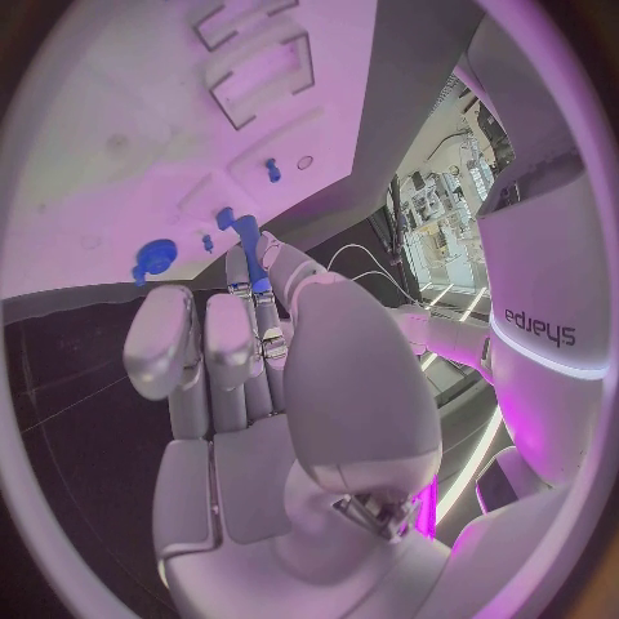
(1) the spot at (187, 192) vs the spot at (257, 203), which is further away
Solution: spot at (257, 203)
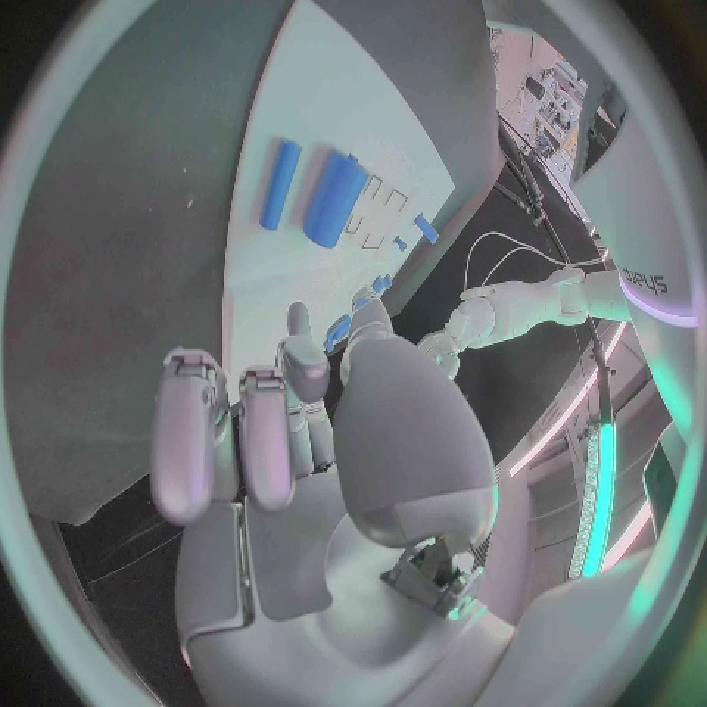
(2) the spot at (304, 289) vs the spot at (467, 211), which is further away
Solution: spot at (467, 211)
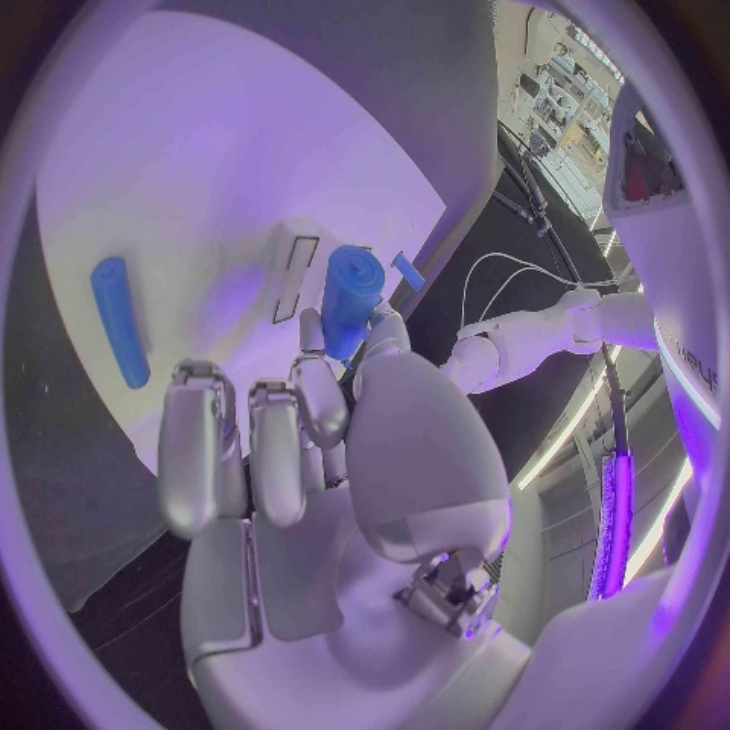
(3) the spot at (280, 355) vs the spot at (367, 157), which is further away
Solution: spot at (280, 355)
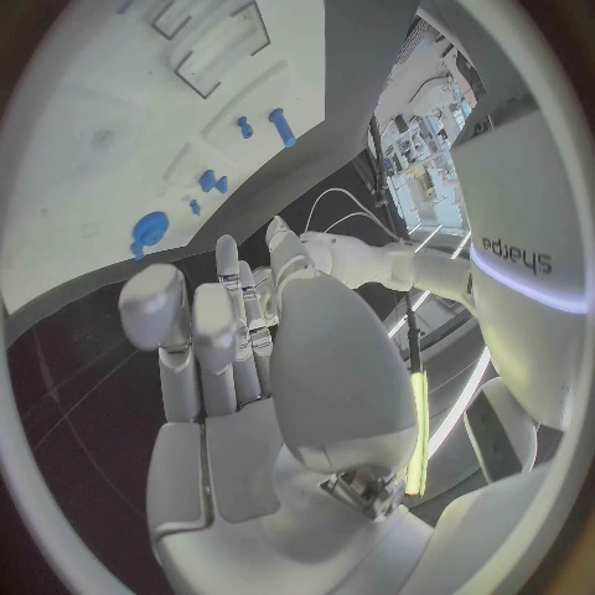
(4) the spot at (263, 192) vs the spot at (198, 197), which is further away
Solution: spot at (263, 192)
